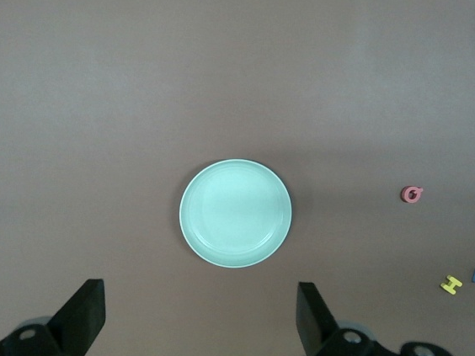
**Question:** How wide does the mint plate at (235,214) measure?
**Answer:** roughly 19.9 centimetres

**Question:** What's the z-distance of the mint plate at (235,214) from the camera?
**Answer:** roughly 60.1 centimetres

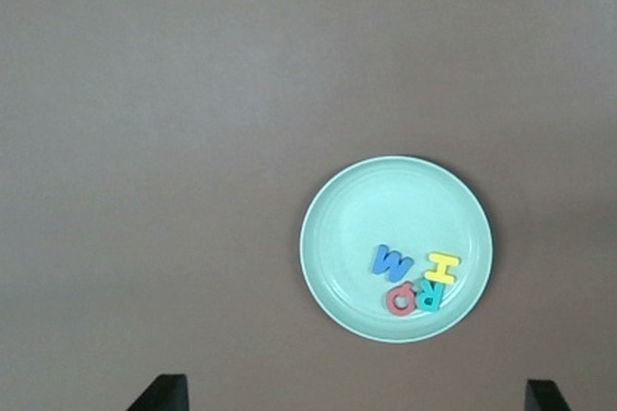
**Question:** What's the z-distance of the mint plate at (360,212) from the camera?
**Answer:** roughly 61.0 centimetres

